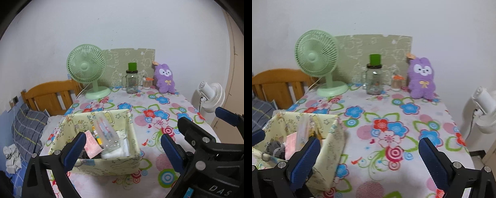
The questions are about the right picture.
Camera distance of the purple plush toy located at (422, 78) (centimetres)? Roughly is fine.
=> 54cm, roughly.
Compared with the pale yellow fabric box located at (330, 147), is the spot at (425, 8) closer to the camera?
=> No.
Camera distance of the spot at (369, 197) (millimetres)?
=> Around 190mm.
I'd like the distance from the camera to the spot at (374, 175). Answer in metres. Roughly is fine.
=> 0.24m from the camera.
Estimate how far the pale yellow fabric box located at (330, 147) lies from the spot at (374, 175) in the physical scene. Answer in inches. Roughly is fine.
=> Approximately 5in.
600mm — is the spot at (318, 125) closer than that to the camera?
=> Yes.
